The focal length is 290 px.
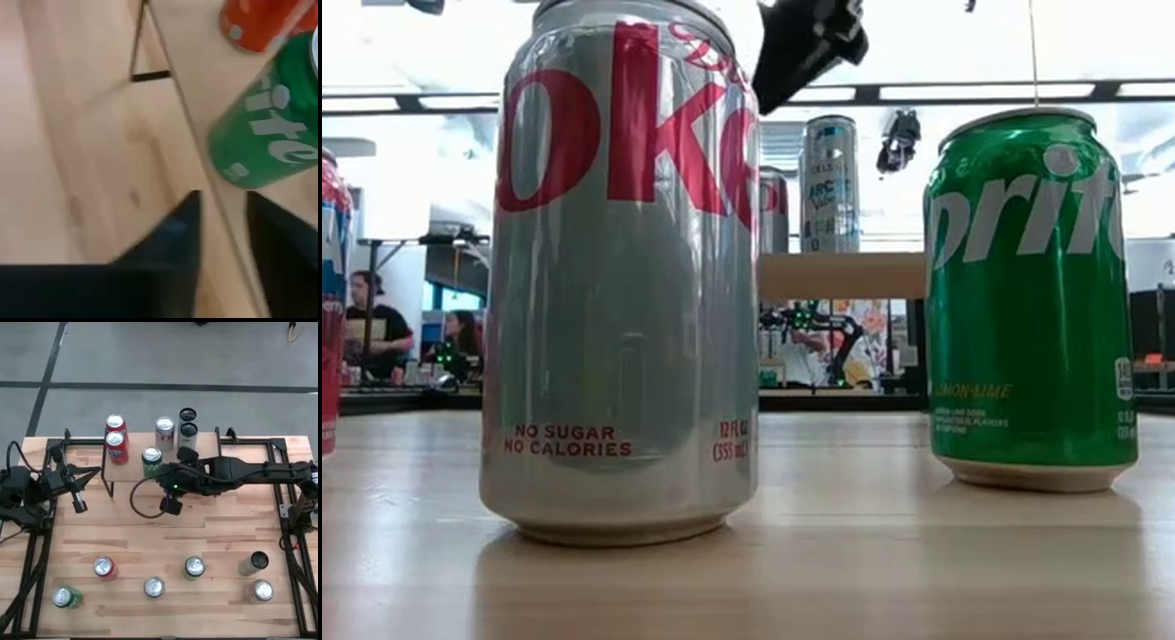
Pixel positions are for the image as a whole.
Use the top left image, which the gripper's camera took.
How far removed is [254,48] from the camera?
251 millimetres

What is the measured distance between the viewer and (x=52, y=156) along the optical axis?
0.35 m

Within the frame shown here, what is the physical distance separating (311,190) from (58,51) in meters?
0.35

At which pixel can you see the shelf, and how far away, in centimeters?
(187,62), 24.7 centimeters

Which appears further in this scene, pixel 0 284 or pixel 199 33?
pixel 199 33

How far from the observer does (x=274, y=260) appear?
7.5cm

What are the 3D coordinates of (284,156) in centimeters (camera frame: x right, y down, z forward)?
(6.7, -0.2, 14.7)

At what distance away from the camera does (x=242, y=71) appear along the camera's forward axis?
0.25 m

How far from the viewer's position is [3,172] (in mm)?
335

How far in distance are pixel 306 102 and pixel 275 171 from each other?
0.06 m

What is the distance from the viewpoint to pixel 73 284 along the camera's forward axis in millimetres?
38

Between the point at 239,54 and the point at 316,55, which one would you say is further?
the point at 239,54

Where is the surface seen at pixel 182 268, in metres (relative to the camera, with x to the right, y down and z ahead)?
(0.005, 0.024, 0.062)

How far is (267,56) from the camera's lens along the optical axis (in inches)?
10.41

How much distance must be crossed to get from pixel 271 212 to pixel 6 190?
31.5 cm

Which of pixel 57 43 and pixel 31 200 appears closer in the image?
pixel 31 200

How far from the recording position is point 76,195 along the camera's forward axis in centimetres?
34.0

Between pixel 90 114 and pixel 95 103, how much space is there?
0.052 feet
